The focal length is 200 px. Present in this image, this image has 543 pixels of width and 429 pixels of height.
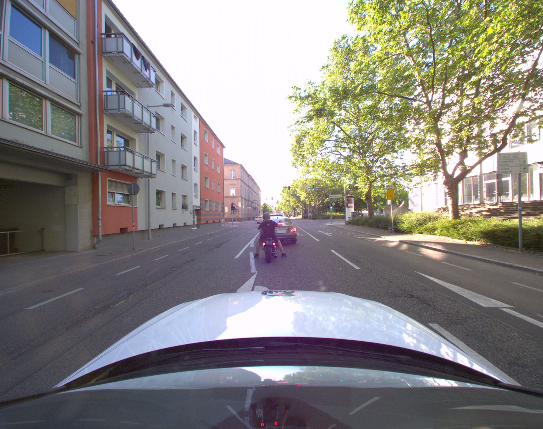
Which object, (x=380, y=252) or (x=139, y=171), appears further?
(x=139, y=171)

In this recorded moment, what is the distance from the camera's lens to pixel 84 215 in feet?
30.1

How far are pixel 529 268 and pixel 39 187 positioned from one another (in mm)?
17946

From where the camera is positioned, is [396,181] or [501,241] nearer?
[501,241]

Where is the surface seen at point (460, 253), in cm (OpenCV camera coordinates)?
(691, 147, 758)

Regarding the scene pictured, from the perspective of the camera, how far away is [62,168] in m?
8.27

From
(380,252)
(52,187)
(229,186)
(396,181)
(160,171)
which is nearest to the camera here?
(380,252)

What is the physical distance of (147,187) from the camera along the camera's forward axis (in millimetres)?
13263

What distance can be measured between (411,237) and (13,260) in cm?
1782

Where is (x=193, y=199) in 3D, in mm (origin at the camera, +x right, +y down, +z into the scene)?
(-8294, -1427, 20663)

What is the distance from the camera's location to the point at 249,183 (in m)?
61.3

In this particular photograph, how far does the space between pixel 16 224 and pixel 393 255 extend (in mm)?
16020

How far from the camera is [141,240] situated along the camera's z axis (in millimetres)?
12890

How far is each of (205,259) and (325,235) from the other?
376 inches

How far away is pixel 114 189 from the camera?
36.2 feet

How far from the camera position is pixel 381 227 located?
57.5 feet

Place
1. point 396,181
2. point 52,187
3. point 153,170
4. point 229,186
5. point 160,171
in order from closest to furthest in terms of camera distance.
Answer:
point 52,187 < point 153,170 < point 160,171 < point 396,181 < point 229,186

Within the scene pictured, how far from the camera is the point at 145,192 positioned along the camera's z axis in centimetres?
1312

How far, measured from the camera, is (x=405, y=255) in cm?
747

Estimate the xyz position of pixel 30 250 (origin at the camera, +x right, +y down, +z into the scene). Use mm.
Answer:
(-10850, 1601, 8990)

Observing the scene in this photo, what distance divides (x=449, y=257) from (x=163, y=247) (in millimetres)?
12555

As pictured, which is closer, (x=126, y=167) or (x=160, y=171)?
(x=126, y=167)

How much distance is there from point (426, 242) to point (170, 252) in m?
12.2
